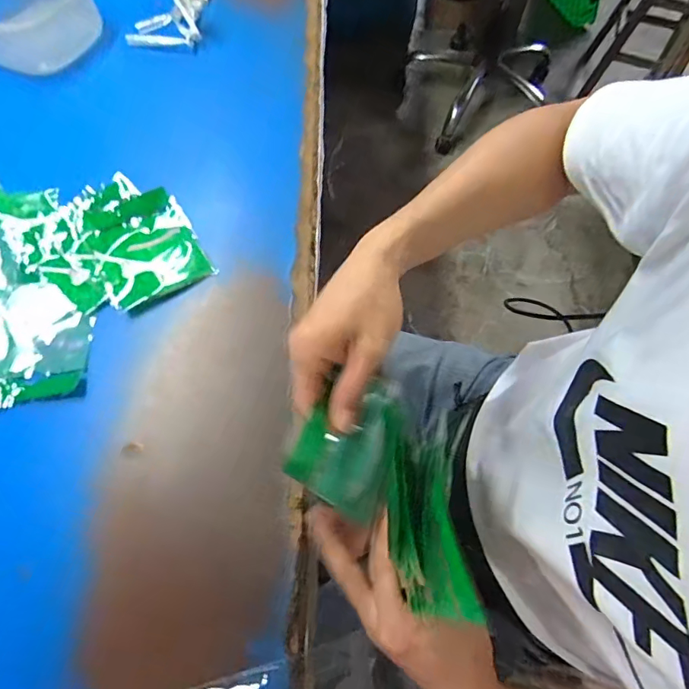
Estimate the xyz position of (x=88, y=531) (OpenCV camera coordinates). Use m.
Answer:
(-0.224, 0.164, 0.410)

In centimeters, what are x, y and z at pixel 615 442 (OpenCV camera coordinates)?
(17.7, 6.4, 29.9)

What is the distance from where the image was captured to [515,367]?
0.563m

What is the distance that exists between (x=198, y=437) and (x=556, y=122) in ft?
1.367

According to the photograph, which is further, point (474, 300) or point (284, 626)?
point (474, 300)

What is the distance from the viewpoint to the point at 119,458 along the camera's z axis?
0.434 meters

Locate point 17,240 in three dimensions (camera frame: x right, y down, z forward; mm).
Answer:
(-354, -112, 512)

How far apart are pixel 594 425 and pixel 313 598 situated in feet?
0.862

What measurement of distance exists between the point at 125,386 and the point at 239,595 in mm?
223

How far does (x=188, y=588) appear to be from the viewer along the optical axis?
39.2 centimetres

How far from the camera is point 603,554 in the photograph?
29.6 cm

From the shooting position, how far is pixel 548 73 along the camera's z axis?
1.583 metres

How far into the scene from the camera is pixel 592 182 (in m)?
0.361

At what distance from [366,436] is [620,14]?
176.7 centimetres

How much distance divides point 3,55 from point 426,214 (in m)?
0.658

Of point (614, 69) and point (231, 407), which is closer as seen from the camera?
point (231, 407)

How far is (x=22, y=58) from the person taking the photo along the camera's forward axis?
0.642 meters

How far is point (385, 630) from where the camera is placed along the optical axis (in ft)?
1.064

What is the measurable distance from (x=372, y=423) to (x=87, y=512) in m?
0.274

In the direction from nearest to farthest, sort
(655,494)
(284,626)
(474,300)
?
(655,494) < (284,626) < (474,300)

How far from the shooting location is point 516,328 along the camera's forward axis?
130.1cm

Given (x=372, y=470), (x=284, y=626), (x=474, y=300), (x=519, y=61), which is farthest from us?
(x=519, y=61)
